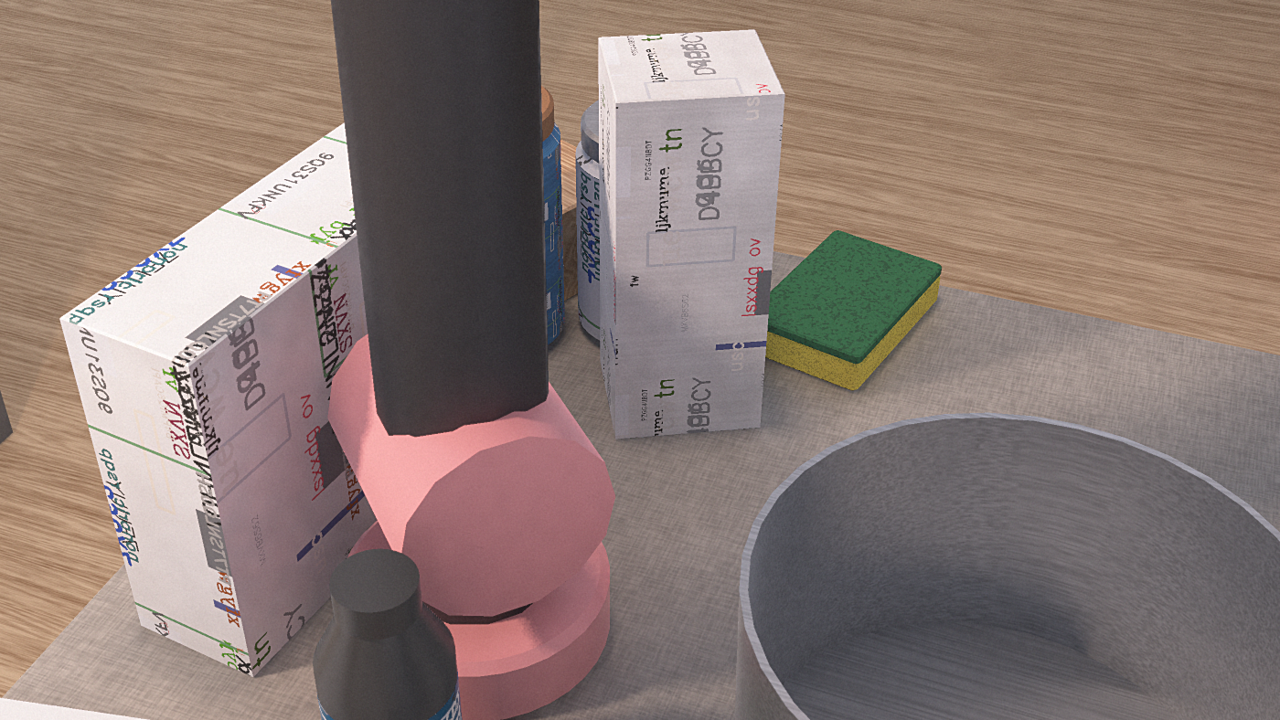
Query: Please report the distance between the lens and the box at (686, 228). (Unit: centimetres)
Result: Approx. 69.3 centimeters.
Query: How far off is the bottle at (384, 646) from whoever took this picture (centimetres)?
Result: Approx. 51.3 centimeters.
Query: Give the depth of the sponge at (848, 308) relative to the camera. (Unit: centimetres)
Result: Approx. 81.3 centimeters.
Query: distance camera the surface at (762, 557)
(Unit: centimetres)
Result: Approx. 56.0 centimeters.
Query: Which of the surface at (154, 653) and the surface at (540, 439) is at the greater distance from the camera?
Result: The surface at (154, 653).
